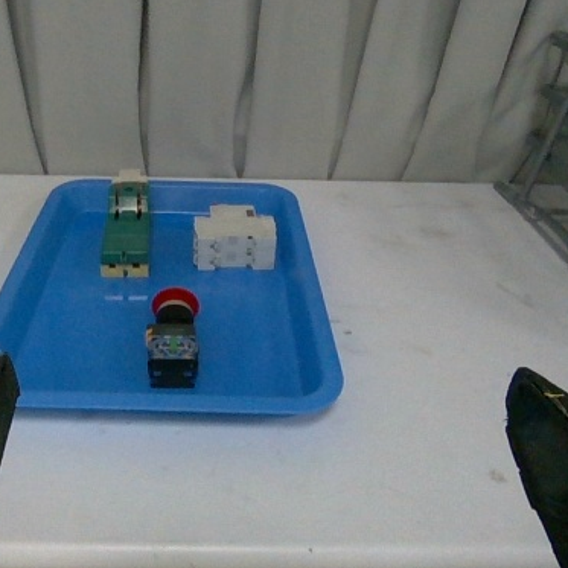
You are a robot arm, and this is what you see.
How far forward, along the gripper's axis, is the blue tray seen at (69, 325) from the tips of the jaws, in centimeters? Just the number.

33.0

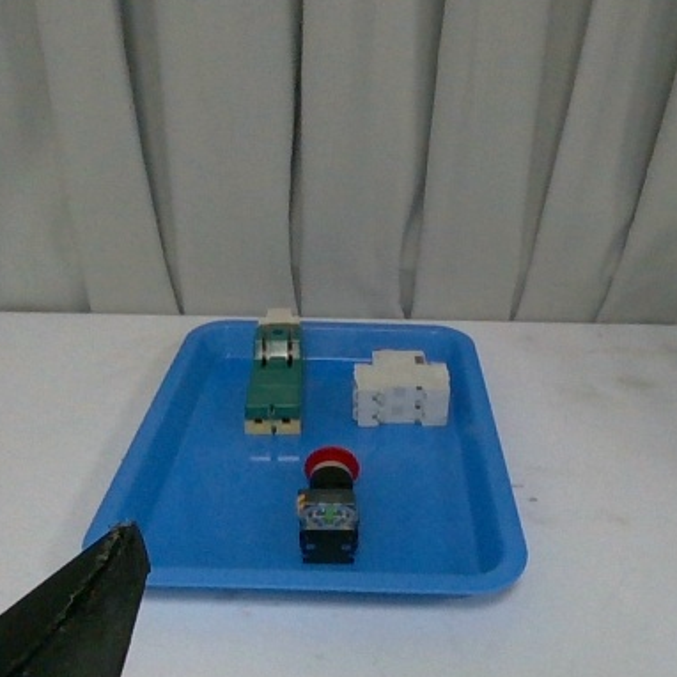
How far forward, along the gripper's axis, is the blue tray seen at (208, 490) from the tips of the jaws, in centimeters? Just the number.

33.0

